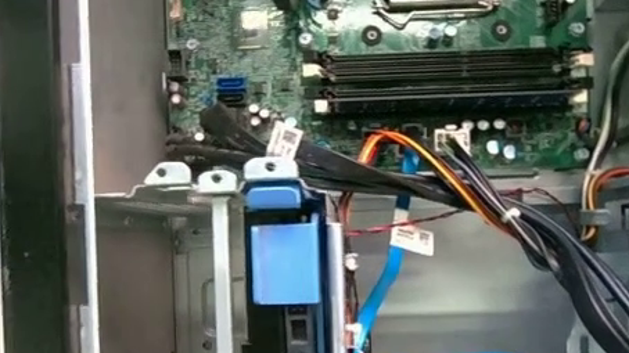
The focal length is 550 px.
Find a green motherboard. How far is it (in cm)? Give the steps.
Position in the image: (276, 54)
Endpoints: (168, 38), (586, 38)
Apparent span = 586 − 168 = 418 px
Physical span ≈ 24.2 cm
Distance = focal length × physical span / apparent span = 550 × 24.2 / 418 = 31.8 cm
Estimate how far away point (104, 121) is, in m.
0.23
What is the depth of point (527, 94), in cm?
28.8
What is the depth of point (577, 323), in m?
0.27
